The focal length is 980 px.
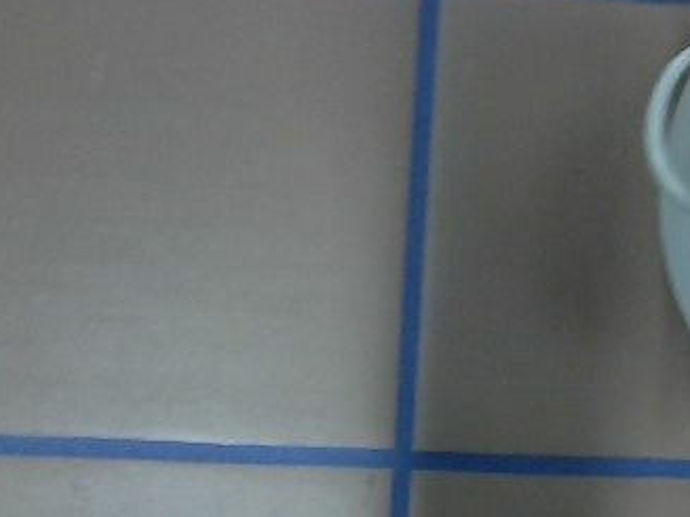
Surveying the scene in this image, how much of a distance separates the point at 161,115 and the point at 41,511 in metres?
0.201

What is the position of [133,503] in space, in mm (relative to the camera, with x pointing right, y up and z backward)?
(-102, -120, -489)

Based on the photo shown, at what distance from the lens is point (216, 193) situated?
48.7 cm

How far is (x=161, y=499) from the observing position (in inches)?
19.22

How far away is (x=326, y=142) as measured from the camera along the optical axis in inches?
19.13

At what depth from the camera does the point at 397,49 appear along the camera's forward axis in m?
0.484

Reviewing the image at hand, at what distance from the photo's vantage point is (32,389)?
1.609 ft

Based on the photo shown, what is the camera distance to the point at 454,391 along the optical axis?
484 mm

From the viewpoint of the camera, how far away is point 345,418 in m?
0.486

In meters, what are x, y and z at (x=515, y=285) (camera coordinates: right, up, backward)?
(0.085, -0.014, -0.483)

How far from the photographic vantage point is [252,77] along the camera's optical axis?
48.7 cm

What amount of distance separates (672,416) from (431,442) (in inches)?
4.89

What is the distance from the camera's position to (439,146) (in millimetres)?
484

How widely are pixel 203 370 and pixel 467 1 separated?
0.729ft

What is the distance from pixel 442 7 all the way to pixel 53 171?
203 millimetres

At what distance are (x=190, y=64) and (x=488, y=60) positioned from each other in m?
0.144

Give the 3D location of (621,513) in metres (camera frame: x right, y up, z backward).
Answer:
(0.141, -0.131, -0.481)

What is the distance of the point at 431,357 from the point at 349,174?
9.9 centimetres
